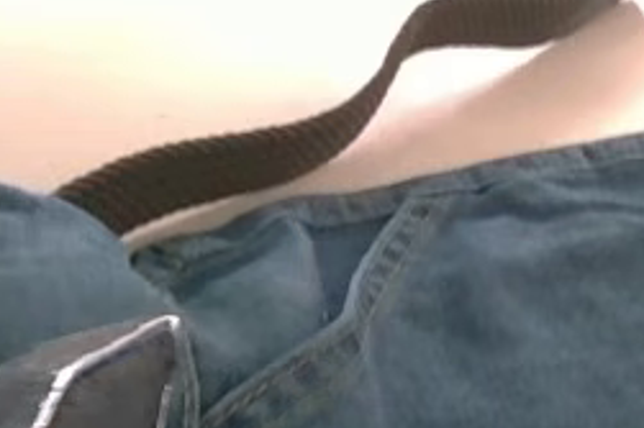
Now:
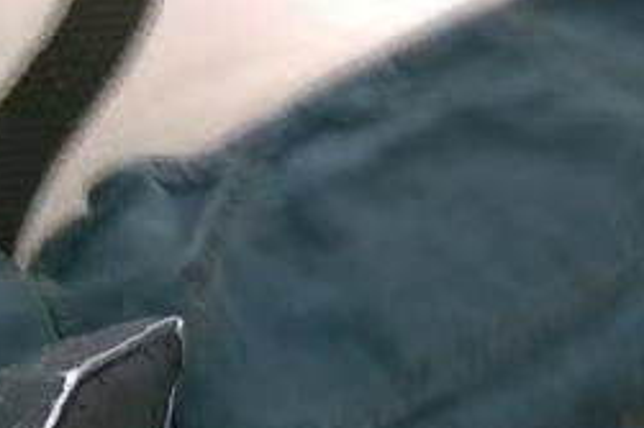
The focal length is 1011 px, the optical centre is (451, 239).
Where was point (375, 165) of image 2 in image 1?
[551, 267]
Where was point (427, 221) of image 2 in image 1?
[597, 352]
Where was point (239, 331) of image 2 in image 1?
[375, 415]
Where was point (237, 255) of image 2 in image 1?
[386, 321]
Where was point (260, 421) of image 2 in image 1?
out of view
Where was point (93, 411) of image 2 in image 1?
on the gripper
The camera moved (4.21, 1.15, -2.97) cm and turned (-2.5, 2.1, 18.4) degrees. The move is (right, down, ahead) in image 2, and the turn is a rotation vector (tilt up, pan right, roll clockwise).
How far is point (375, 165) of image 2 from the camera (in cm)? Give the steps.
Match in image 1: (551, 267)
Lens distortion: small
Corrected for the turn = (551, 267) rotated by (2.5, -2.1, -18.4) degrees = (511, 197)
Disparity in x = 511 - 375 = 136 px
Pixels from centre = 511 - 451 = 60 px
Depth = (focal length * move right - pixels from centre * move ahead) / disparity = (1011 * 4.21 - 60 * (-2.97)) / 136 = (4256.31 - (-178.2)) / 136 = 4434.51 / 136 = 32.6 cm
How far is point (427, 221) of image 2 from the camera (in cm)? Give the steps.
Match in image 1: (597, 352)
Lens distortion: small
Corrected for the turn = (597, 352) rotated by (2.5, -2.1, -18.4) degrees = (581, 262)
Disparity in x = 581 - 427 = 154 px
Pixels from centre = 581 - 451 = 130 px
Depth = (focal length * move right - pixels from centre * move ahead) / disparity = (1011 * 4.21 - 130 * (-2.97)) / 154 = (4256.31 - (-386.1)) / 154 = 4642.41 / 154 = 30.1 cm
